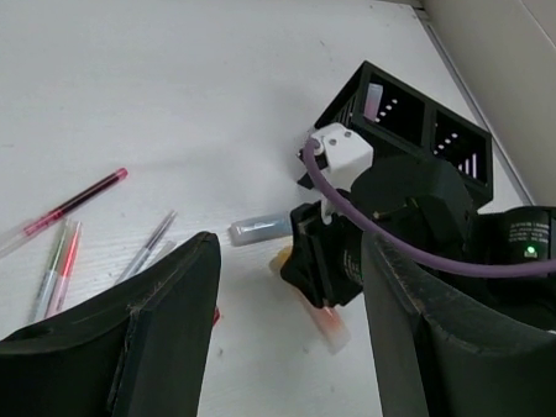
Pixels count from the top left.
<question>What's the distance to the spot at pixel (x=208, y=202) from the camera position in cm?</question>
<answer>Estimated at 53 centimeters.</answer>
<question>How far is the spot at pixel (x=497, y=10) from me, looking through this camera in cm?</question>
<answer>About 83 centimeters.</answer>
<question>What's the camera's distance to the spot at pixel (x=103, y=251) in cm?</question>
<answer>Depth: 46 centimeters.</answer>
